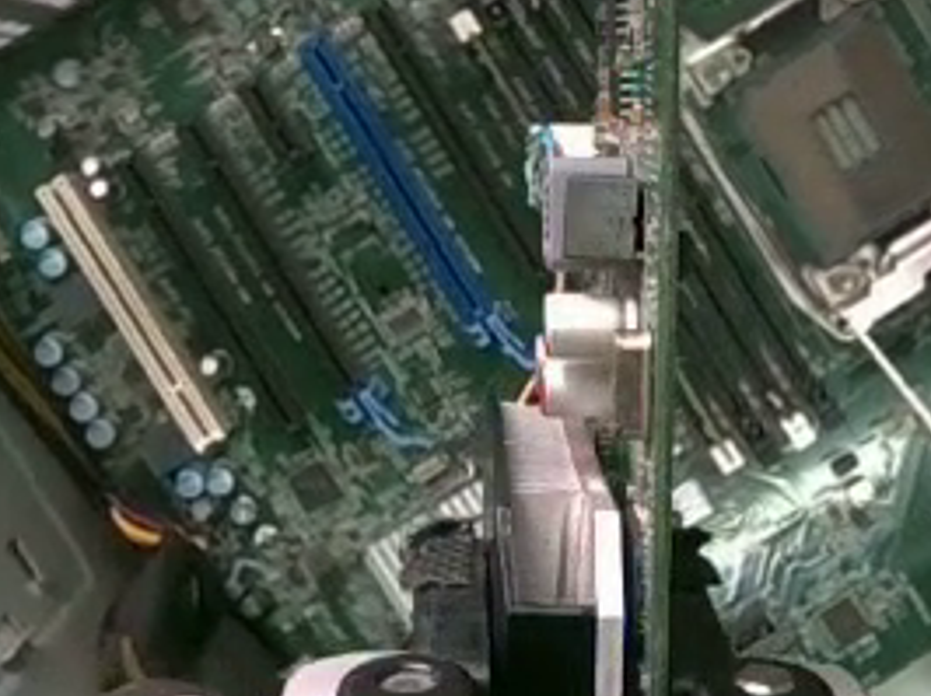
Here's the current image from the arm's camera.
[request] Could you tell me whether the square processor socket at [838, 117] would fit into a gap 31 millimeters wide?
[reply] no
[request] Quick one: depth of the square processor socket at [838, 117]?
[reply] The depth is 0.392 meters.
